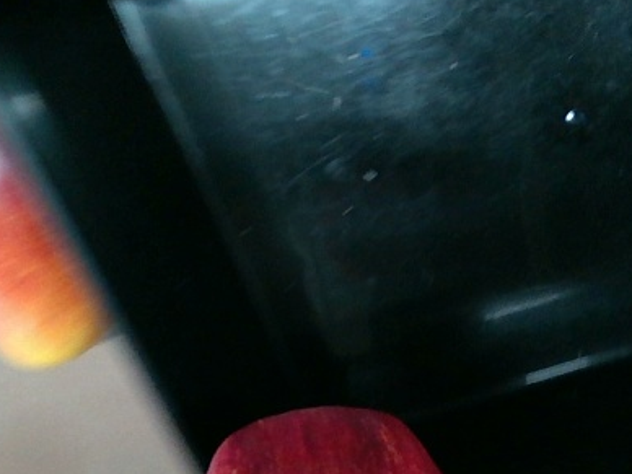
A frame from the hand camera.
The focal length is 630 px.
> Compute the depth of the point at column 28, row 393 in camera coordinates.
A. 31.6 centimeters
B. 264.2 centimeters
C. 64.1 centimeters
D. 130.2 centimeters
A
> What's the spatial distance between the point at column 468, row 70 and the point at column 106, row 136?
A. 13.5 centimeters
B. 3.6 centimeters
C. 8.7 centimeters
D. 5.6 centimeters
A
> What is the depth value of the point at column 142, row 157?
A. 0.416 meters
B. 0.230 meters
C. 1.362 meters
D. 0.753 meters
B
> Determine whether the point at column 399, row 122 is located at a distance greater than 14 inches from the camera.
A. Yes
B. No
B
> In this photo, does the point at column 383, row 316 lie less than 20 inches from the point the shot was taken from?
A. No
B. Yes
B
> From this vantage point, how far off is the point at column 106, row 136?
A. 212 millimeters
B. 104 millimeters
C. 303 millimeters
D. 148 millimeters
A
